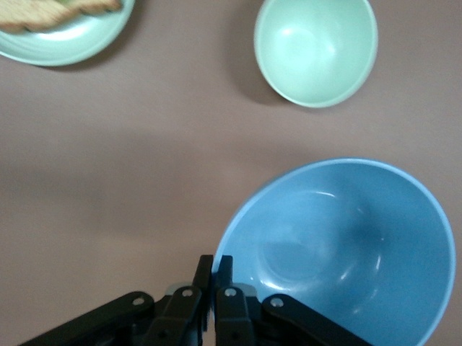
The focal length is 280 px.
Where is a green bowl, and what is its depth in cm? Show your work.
Location: (316, 45)
Opposite edges: (255, 53), (376, 53)
Apparent span = 376 − 255 = 121 px
Physical span ≈ 13.9 cm
Distance = focal length × physical span / apparent span = 280 × 13.9 / 121 = 32.2 cm
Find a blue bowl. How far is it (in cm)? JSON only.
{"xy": [347, 236], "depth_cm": 19.5}
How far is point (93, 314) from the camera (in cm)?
10.2
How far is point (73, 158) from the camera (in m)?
0.342
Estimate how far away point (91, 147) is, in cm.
34.2
